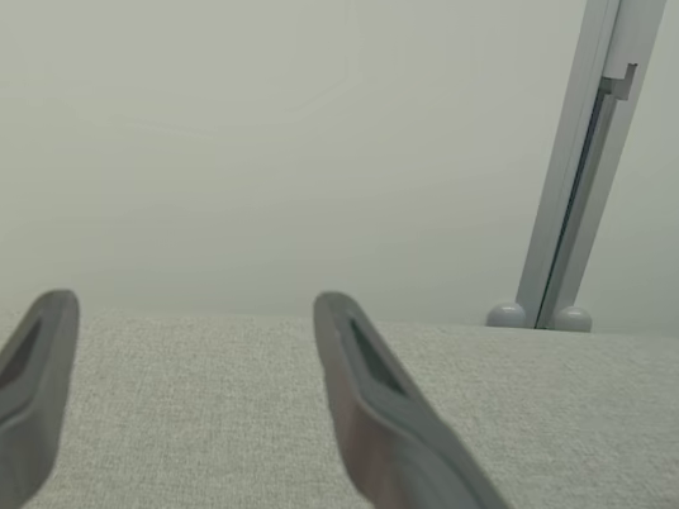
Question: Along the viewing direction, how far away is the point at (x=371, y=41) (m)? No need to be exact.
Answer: Around 0.63 meters

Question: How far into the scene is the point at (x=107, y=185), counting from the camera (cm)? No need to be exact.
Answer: Around 68 centimeters

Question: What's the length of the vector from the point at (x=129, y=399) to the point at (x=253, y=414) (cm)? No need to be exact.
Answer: Around 7 centimeters

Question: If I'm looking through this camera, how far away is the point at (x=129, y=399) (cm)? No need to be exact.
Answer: Around 32 centimeters

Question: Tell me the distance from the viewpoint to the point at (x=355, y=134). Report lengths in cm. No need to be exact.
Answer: Around 67 centimeters

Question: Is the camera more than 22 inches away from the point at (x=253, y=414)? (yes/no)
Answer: No

